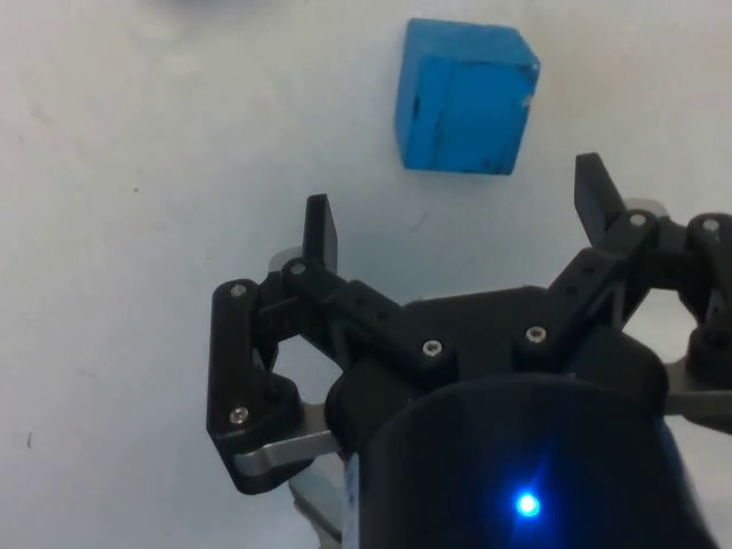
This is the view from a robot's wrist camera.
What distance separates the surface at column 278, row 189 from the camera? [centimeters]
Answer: 35.8 centimeters
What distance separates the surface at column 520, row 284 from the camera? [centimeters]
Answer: 40.0 centimeters
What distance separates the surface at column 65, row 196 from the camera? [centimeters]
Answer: 35.5 centimeters
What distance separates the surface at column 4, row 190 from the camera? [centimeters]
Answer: 35.2 centimeters
